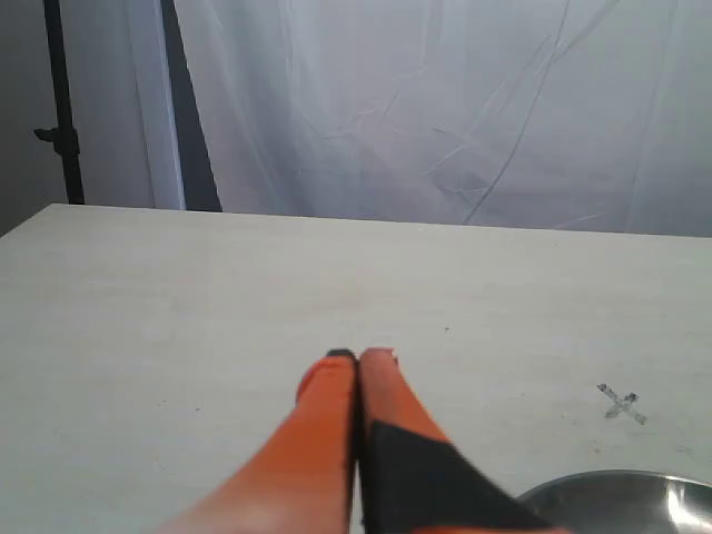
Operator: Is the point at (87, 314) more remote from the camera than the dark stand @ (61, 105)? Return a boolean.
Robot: False
